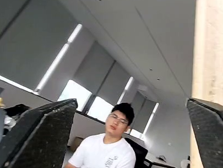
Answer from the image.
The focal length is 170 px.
**Question:** How far apart are the point at (84, 163) and the point at (103, 148) in real space, point to point? Reply in plain English.
**Answer:** About 18.2 centimeters apart.

**Question:** Which is closer: the point at (103, 148), the point at (61, 139)? Reply in plain English.
**Answer:** The point at (61, 139), I think.

**Question:** Hey, which is nearer the camera, the point at (220, 155) or the point at (105, 141)? Reply in plain English.
**Answer:** The point at (220, 155), it seems.

